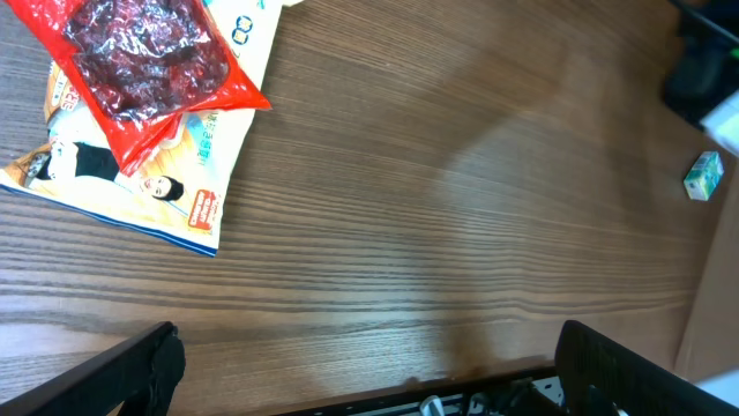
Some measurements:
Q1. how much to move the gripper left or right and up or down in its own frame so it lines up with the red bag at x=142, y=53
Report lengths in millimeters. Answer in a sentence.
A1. Aligning the claw with the red bag at x=142, y=53 in gripper coordinates takes 134 millimeters left and 58 millimeters up.

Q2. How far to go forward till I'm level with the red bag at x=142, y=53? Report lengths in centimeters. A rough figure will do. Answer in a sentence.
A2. The remaining forward travel before the fingers are even with the red bag at x=142, y=53 is 17 centimeters.

